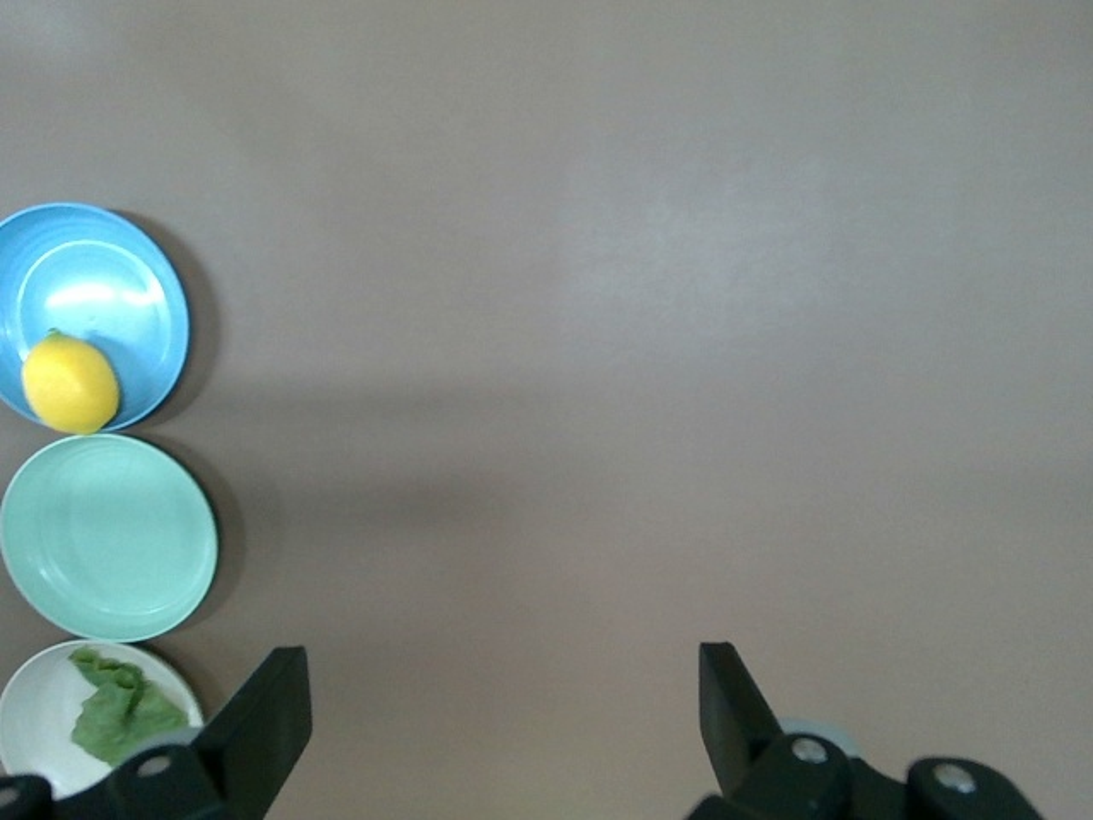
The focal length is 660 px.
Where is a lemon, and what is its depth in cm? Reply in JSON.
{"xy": [70, 381], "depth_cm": 53.8}
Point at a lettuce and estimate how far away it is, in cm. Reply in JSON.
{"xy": [116, 709], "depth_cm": 61.5}
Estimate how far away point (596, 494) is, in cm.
59.9
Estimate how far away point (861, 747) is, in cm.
62.7
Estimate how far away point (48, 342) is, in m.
0.544
